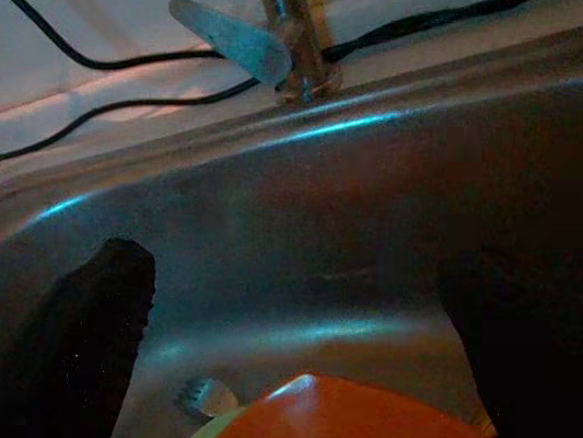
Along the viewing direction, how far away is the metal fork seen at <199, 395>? 13.3 in, roughly.
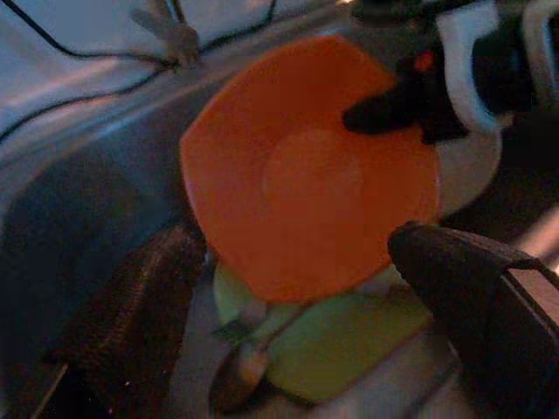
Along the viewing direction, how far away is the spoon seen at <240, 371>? 12.0 in, roughly.
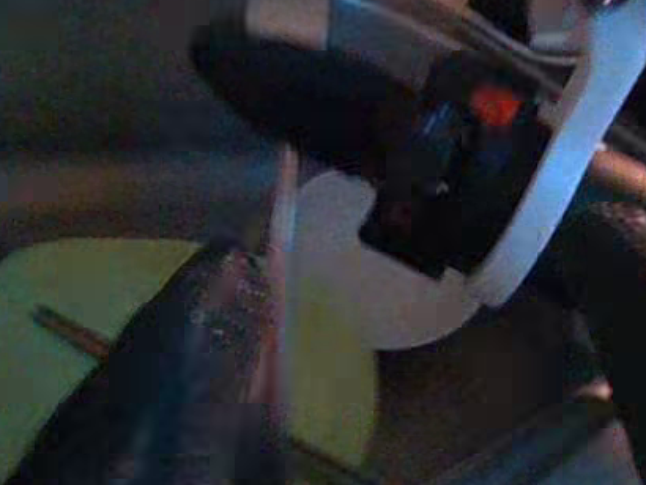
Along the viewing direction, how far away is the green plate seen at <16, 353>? 13.5 in, roughly.
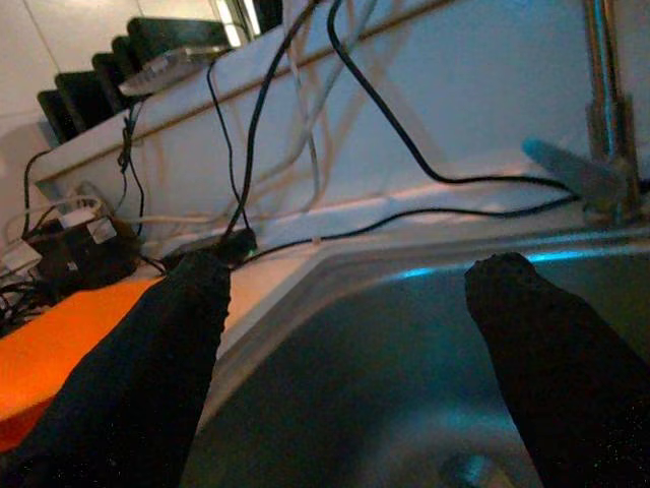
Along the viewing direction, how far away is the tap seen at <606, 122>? 11.3 in, roughly.
